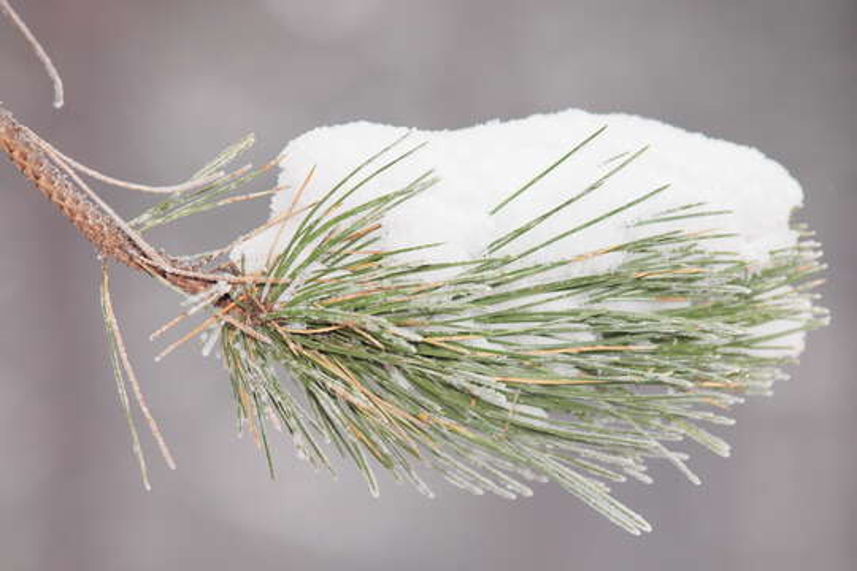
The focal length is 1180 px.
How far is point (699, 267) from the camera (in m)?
0.327
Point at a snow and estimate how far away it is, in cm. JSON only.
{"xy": [518, 162], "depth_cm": 32.5}
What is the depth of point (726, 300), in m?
0.336
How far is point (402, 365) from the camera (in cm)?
30.9
